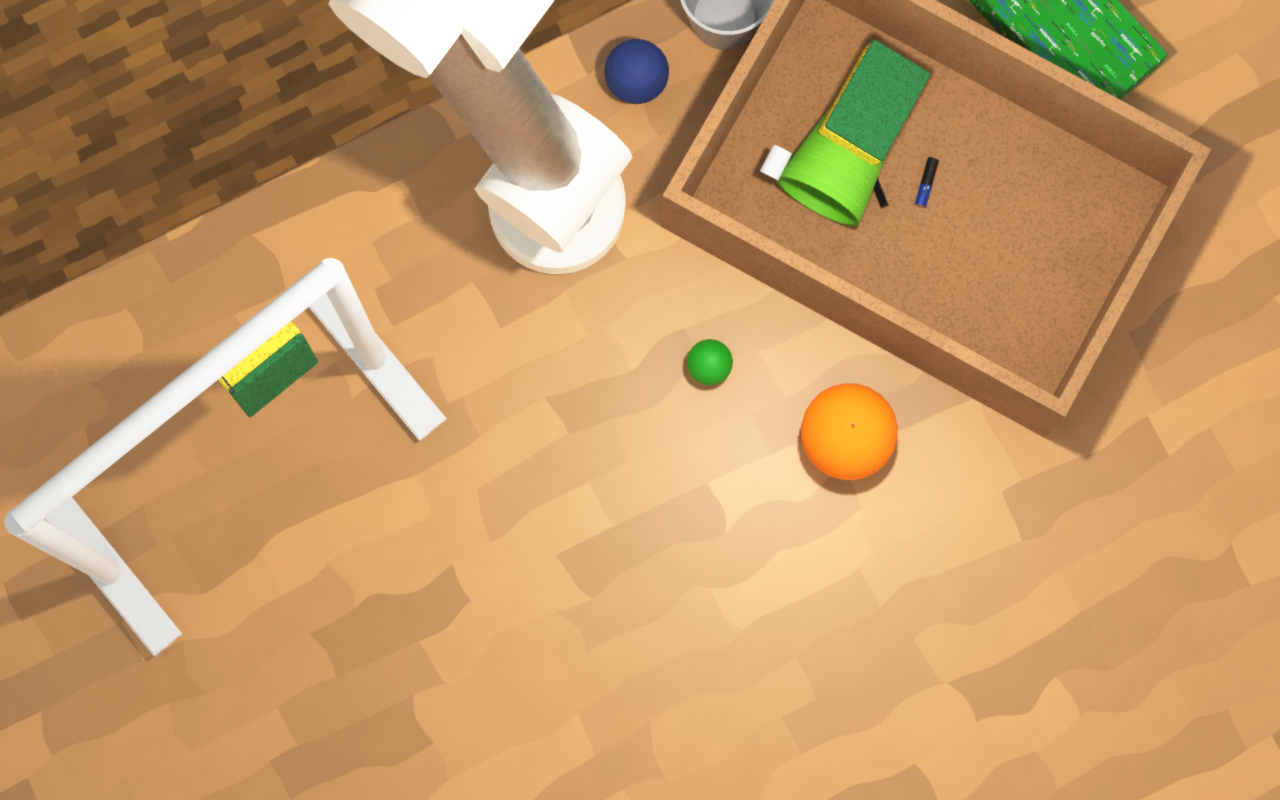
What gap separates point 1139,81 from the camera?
2535 mm

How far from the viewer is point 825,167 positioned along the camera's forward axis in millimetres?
2453

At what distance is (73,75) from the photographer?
351.7cm

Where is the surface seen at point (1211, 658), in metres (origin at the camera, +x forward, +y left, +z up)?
(2.472, -0.488, -0.221)

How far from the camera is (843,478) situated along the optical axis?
2.45 metres

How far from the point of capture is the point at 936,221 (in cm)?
252.8

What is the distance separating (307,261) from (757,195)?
1.303 feet

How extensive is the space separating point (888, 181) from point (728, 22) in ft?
0.66

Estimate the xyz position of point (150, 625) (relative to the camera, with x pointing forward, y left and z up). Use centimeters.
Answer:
(246.1, 41.6, -19.2)

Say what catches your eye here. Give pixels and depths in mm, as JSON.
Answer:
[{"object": "sponge", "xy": [874, 102], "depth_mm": 2441}, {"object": "ball", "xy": [709, 362], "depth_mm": 2471}]

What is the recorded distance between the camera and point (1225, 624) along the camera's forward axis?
97.50 inches

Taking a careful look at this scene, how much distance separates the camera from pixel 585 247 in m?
2.49

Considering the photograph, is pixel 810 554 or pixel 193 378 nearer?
pixel 193 378

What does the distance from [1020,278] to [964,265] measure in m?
0.05

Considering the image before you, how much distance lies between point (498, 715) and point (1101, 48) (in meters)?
0.78

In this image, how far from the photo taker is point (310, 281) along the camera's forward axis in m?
2.12

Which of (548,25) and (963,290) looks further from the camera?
(548,25)
